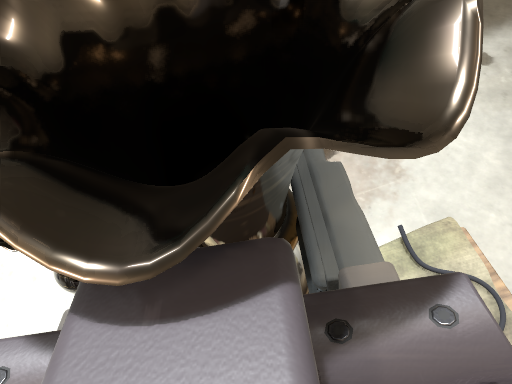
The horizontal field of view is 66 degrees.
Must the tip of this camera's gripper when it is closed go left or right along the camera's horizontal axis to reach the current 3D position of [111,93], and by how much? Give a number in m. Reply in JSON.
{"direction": "left", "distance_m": 0.030}

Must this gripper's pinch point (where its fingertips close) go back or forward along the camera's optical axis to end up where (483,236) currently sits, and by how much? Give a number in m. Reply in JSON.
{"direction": "forward", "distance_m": 0.654}

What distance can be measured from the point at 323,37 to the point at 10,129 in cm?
6.9

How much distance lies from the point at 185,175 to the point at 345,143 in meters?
0.102

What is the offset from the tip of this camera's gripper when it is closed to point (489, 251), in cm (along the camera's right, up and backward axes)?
(48.2, -13.1, -63.6)

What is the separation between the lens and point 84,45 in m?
0.099

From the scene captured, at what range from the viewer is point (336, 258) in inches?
3.61

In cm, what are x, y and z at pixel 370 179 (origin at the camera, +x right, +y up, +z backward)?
(26.8, 2.9, -91.6)

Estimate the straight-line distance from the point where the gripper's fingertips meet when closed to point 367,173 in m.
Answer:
0.816

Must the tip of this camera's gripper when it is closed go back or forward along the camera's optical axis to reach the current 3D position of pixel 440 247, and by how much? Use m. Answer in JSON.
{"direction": "forward", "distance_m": 0.345}

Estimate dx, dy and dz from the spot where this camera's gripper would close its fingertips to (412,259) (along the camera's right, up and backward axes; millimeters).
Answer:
(208, -97, -341)

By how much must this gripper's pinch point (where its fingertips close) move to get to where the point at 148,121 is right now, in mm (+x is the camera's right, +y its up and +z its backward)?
(-23, 10, 40)

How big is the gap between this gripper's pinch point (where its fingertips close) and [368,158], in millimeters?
843

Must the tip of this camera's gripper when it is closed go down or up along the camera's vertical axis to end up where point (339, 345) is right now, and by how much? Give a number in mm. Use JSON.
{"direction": "down", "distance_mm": 36}

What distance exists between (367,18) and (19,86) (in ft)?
0.240

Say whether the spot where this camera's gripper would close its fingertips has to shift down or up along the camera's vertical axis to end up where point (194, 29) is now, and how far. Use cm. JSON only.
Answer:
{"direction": "up", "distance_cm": 3.6}

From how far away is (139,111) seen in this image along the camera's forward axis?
4.50 inches

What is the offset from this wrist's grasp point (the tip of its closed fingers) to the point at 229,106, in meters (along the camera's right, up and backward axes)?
(0.001, 0.017, 0.030)

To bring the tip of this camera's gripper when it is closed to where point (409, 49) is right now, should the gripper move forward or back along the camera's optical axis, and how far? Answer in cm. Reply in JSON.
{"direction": "back", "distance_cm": 10.0}

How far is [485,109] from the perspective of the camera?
0.986 metres
